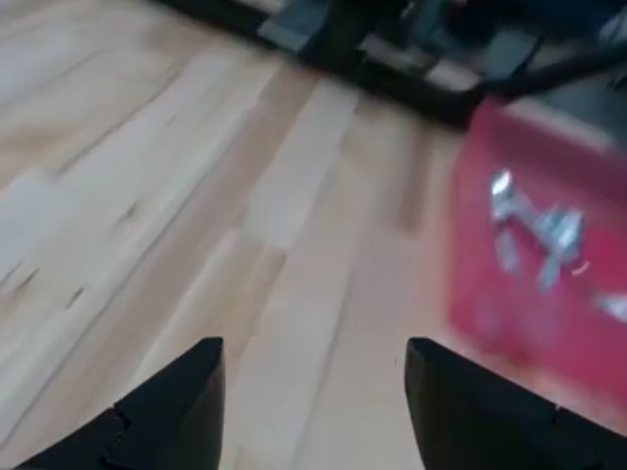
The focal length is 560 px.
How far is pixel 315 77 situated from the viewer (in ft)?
1.964

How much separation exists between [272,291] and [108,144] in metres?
0.166

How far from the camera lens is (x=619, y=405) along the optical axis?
36.5 cm

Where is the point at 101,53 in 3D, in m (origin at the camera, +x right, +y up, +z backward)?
(-0.188, 0.160, -0.483)

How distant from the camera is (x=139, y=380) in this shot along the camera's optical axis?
0.260 m

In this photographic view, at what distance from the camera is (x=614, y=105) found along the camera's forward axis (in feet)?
12.092

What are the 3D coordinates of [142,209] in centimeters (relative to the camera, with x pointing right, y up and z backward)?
(-11.1, 1.7, -35.2)

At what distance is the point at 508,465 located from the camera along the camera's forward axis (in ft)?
0.232

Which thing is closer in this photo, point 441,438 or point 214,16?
point 441,438

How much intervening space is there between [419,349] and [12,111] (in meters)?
0.380

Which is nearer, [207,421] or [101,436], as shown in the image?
[101,436]

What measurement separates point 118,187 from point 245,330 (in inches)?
5.36

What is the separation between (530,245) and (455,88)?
0.753 ft

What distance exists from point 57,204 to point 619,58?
0.519m

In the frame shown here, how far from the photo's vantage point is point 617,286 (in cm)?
48.8

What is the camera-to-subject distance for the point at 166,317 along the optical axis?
0.295 m

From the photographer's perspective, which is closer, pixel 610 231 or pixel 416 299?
pixel 416 299

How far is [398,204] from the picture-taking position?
1.531 feet

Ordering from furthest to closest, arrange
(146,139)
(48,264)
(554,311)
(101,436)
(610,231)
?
(610,231), (146,139), (554,311), (48,264), (101,436)

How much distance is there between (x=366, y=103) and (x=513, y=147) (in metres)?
0.152

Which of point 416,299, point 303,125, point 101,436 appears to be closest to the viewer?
point 101,436

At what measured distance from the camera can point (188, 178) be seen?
394 millimetres

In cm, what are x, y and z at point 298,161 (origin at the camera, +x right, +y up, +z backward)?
(-1.4, 6.0, -46.3)
